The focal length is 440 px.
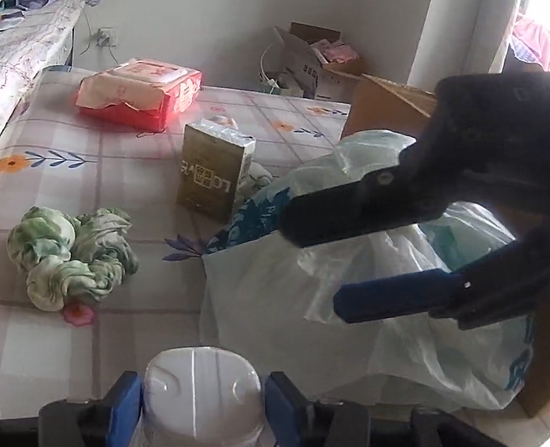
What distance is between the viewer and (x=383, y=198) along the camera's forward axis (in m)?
0.134

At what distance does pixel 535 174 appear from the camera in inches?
4.46

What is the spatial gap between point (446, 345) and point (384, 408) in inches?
2.24

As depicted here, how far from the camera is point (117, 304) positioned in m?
0.260

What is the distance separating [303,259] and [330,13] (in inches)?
85.04

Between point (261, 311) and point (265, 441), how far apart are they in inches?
2.71

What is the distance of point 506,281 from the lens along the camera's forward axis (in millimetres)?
162

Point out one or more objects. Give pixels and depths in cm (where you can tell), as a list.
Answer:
- olive tissue pack (214, 169): 34.3 cm
- knotted white plastic bag (378, 329)
- cardboard box (384, 105): 44.9 cm
- red wipes pack (139, 92): 48.1 cm
- crumpled green cloth (72, 259)
- checked floral mat (34, 348): 20.9 cm

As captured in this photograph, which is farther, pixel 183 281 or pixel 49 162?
pixel 49 162

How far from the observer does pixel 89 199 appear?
350 millimetres

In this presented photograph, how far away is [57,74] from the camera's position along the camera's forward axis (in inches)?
23.42

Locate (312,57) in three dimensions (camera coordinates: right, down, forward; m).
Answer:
(0.184, -0.745, 1.897)

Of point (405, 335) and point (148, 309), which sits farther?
point (148, 309)

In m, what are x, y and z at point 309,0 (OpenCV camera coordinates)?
(0.203, -1.107, 2.005)

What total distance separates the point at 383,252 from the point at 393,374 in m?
0.064

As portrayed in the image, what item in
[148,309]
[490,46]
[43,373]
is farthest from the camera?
[490,46]

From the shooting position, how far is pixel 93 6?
1697mm

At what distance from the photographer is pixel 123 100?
481mm
